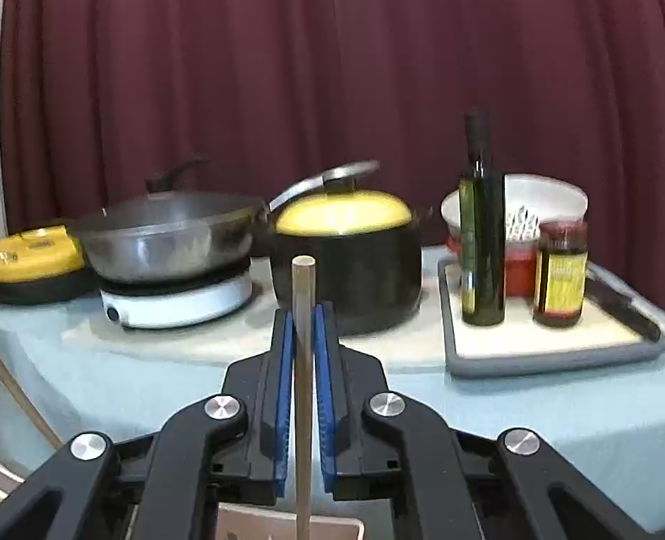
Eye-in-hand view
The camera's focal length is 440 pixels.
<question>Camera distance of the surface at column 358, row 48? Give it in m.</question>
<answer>~0.794 meters.</answer>
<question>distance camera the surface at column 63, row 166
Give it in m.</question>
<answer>~0.988 meters.</answer>
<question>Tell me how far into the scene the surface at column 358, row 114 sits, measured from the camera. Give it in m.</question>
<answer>~0.843 meters.</answer>
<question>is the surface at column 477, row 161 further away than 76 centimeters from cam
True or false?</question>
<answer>False.</answer>
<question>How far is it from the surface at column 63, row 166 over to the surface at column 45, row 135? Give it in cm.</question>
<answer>~11.4 centimeters.</answer>
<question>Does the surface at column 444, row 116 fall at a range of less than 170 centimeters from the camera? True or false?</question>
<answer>True.</answer>
